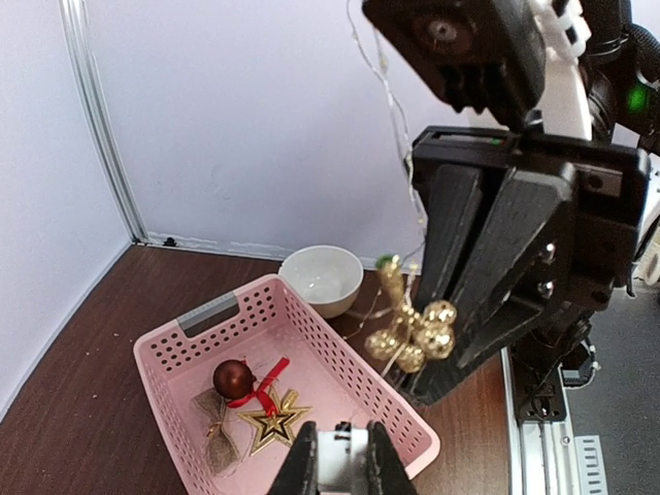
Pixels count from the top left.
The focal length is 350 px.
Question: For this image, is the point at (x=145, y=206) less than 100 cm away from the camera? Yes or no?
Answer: Yes

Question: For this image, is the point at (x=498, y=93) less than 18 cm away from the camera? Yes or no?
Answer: Yes

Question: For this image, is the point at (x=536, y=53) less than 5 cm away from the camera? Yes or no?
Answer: No

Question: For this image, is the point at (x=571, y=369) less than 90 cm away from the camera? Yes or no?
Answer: Yes

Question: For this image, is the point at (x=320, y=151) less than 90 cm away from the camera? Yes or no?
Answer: Yes

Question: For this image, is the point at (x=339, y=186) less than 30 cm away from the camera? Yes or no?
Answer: No

